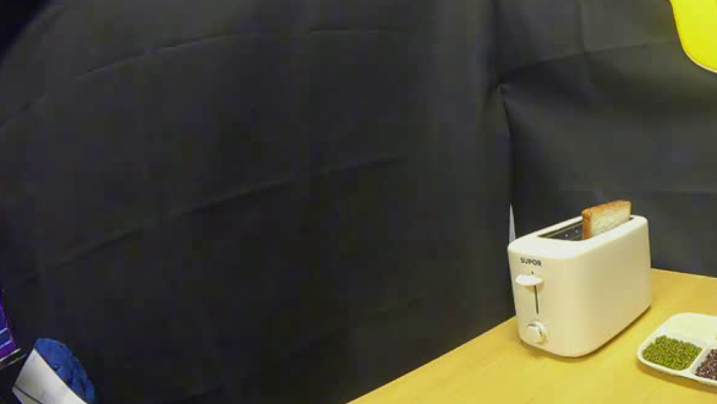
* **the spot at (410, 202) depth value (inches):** 33.7
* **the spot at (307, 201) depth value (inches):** 31.1
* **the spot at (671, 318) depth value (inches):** 15.9
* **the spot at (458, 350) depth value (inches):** 21.5
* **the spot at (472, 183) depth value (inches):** 35.6
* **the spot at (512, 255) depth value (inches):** 18.0
